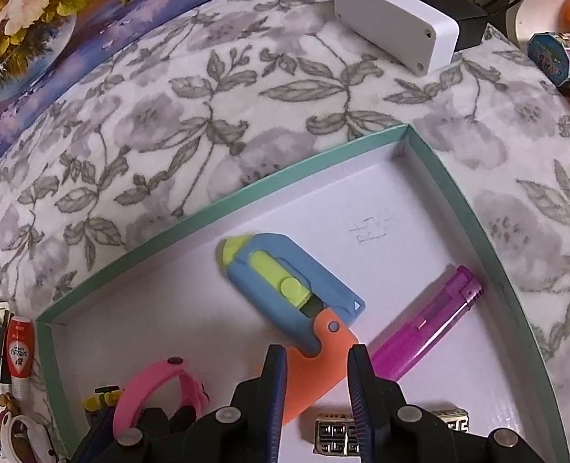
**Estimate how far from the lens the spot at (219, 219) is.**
18.5 cm

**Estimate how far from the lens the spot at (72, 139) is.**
27.6 cm

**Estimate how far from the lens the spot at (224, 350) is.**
17.3 cm

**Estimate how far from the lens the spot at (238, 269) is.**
16.8 cm

